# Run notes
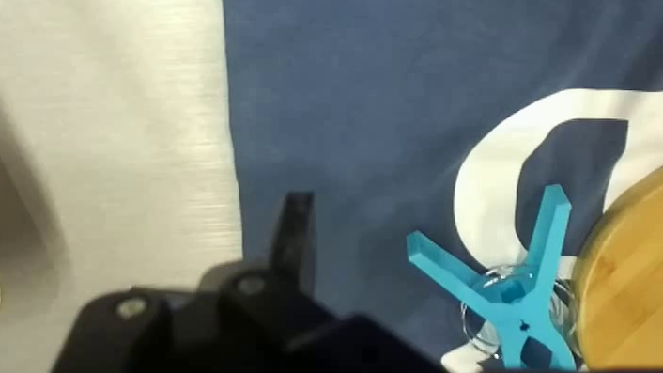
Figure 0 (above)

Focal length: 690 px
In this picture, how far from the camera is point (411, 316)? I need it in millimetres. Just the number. 374
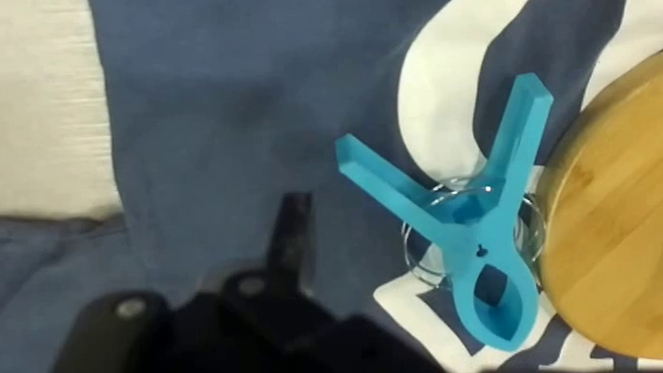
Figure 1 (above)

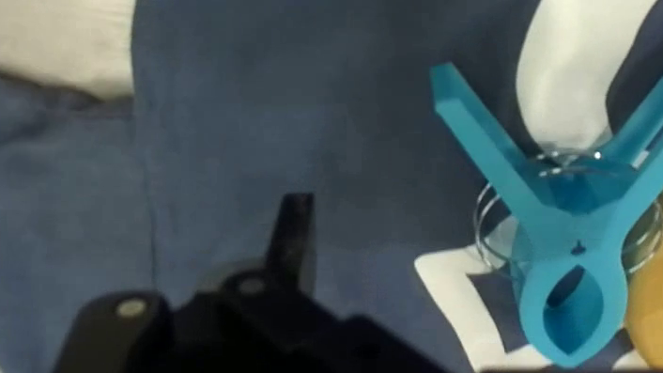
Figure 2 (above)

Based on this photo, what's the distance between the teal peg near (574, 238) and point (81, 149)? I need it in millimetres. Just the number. 155
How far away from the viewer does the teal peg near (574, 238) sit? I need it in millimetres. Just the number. 199
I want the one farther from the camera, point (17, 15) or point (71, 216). point (71, 216)
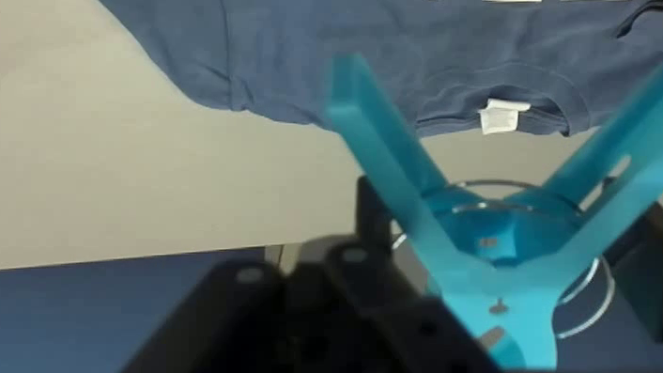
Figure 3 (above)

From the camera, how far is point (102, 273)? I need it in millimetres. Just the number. 879
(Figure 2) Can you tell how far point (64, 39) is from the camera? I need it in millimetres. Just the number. 203
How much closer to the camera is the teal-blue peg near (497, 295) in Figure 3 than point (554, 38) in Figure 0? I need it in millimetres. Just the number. 146
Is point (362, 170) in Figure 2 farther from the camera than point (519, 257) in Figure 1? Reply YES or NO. NO
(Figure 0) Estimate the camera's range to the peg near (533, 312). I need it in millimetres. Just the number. 335
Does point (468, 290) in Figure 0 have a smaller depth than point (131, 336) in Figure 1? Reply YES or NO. NO
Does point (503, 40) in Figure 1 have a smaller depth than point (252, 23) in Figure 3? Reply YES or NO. YES
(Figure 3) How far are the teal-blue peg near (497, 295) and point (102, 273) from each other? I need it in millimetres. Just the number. 793
